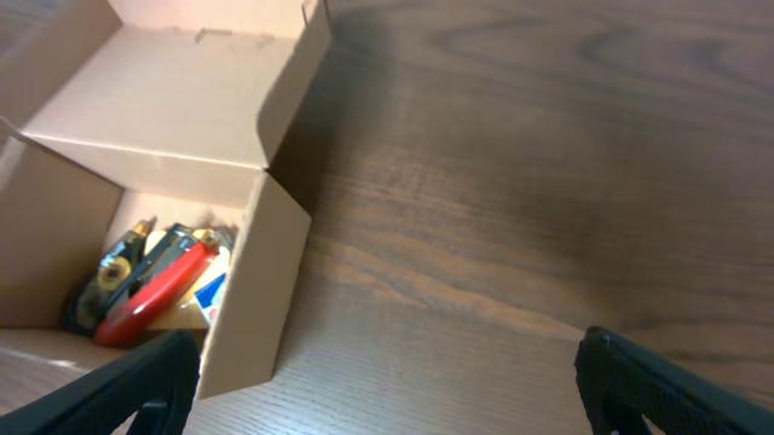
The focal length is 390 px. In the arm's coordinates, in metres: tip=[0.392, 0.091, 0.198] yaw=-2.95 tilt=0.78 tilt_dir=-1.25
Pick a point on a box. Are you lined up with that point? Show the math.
Box: pixel (157, 102)
Going straight down, the gripper lands at: (419, 357)
Gap right in the image ≈ -0.177 m
Gap up in the image ≈ 0.169 m
Image right, in the arm's axes = (cos(yaw), sin(yaw)) = (cos(-2.95), sin(-2.95)) = (-0.982, -0.190)
Image up, in the arm's axes = (-sin(yaw), cos(yaw)) = (0.190, -0.982)
Move = gap right · image right + gap up · image up = -0.177 · (-0.982, -0.190) + 0.169 · (0.190, -0.982) = (0.206, -0.132) m
Goal = tip + move = (0.392, 0.091) + (0.206, -0.132) = (0.598, -0.041) m
Length of the move = √(0.206² + (-0.132)²) = 0.245 m
Lined up (within 0.02 m)? 0.245 ≥ 0.02, so no
